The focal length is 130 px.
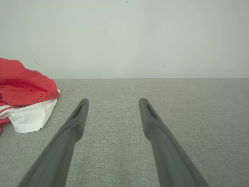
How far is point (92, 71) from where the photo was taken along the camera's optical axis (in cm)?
60.0

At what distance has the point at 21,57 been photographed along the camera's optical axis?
53.1cm

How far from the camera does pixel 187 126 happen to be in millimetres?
250

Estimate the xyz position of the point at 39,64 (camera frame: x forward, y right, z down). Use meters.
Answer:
(0.556, -0.399, -0.136)

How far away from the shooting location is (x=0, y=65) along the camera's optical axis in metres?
0.236

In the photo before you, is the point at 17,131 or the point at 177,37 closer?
the point at 17,131

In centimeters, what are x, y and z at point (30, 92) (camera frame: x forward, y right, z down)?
(25.4, -20.5, -0.3)

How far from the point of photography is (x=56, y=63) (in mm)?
563

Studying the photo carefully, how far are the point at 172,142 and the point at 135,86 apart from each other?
0.321 metres

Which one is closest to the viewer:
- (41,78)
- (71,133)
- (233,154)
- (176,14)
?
(71,133)

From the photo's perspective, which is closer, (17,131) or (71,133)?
(71,133)

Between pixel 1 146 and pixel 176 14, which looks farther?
pixel 176 14

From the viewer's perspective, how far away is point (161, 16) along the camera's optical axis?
0.527 metres

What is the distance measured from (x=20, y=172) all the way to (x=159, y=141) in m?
0.211

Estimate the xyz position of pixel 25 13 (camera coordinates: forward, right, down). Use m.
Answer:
(0.459, -0.390, -0.318)

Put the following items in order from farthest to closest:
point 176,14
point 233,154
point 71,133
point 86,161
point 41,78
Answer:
point 176,14
point 41,78
point 233,154
point 86,161
point 71,133

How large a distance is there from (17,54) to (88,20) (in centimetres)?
36.1

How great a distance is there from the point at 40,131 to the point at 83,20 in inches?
18.13

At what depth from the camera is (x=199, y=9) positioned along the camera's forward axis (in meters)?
0.529

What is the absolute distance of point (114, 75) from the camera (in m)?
0.622

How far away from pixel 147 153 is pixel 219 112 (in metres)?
0.202

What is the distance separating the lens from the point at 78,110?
3.60 inches

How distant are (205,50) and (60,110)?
2.159 ft
